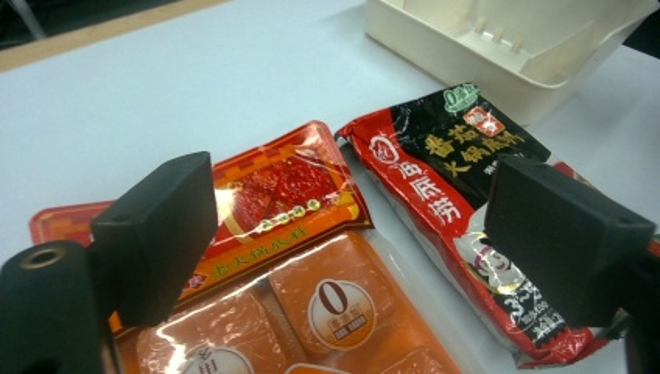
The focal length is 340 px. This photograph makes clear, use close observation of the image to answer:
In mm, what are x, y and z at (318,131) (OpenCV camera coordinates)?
(-8, -40, 242)

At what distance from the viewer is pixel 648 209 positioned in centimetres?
26.3

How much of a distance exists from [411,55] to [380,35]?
46mm

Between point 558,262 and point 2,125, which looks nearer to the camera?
point 558,262

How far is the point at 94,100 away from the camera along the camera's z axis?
290mm

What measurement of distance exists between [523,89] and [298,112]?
7.44 inches

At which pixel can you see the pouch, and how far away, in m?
(452, 170), 0.243 m

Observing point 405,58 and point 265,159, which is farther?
point 405,58

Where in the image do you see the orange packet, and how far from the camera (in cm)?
(343,310), 17.7 cm

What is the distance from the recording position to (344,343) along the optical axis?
167 mm

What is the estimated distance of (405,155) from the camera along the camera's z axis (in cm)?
24.9

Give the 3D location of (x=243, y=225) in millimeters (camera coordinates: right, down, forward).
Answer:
(-55, 24, 214)

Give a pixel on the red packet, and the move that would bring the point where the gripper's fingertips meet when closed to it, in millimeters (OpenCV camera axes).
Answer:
[288,187], offset (-33, 5, 123)

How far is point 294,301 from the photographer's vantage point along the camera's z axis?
0.178m

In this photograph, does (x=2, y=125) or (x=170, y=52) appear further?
(x=170, y=52)

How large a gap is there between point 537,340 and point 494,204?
0.367 ft

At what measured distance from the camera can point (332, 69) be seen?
0.345 m

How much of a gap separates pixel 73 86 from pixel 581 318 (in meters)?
0.381

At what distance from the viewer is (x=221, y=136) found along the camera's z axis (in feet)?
0.904

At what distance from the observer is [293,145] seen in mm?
240
